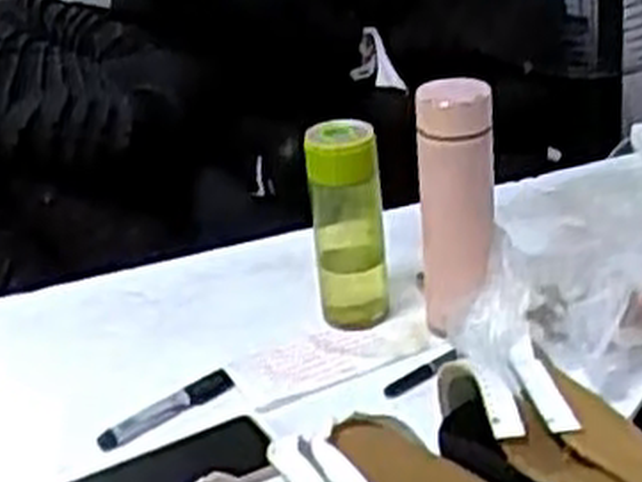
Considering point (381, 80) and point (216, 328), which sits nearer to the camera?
point (216, 328)

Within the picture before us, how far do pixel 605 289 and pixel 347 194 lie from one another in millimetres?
246

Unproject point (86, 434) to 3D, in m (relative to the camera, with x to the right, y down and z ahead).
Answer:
(-0.202, 0.167, 1.013)

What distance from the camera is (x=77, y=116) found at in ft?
6.68

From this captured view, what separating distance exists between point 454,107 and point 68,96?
4.038 feet

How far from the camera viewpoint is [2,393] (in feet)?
3.60

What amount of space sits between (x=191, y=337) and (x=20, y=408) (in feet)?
0.60

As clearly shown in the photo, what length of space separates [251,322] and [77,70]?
3.926ft

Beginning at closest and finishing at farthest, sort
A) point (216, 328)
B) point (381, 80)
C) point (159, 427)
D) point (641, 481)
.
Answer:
point (641, 481) → point (159, 427) → point (216, 328) → point (381, 80)

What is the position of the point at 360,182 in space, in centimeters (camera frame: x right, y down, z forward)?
(3.5, -5.3, 105.5)

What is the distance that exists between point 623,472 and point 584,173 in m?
0.80

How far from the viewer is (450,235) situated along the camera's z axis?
109.4 centimetres

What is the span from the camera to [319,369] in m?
1.06

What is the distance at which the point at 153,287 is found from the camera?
1.25 metres

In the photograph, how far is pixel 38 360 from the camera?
1148 mm

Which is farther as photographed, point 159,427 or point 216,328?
point 216,328

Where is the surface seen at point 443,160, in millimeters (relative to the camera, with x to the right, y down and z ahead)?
(110, -72, 1042)

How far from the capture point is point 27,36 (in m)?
2.15

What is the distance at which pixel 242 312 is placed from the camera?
119.0cm

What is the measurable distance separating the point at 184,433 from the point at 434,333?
0.827ft

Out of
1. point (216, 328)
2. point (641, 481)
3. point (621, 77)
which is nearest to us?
point (641, 481)

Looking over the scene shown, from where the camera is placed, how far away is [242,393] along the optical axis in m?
1.03
